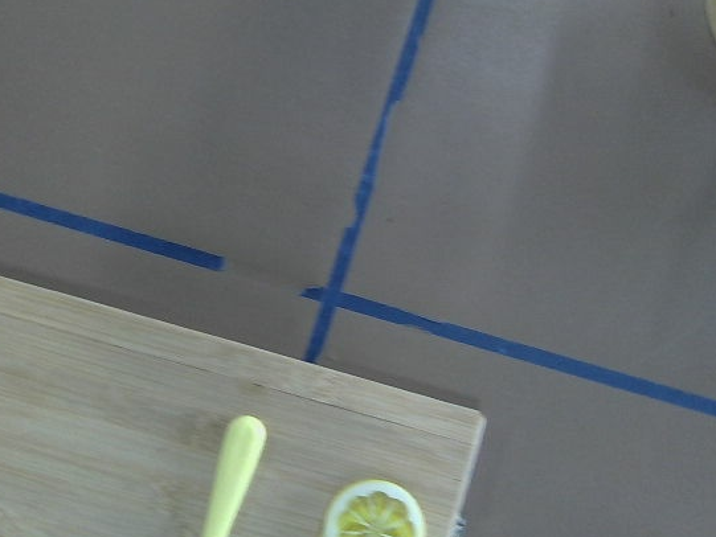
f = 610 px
1. Can you tell how far the spot at [470, 175] is from the camera?
39.3 cm
2. camera to the spot at [266, 355] distance pls
37.5 cm
3. Checking: how far is the spot at [686, 351] from the spot at [309, 119]?
28.3 cm
4. How far does the spot at [686, 351] lie from the point of view of this shot?
39.5 cm
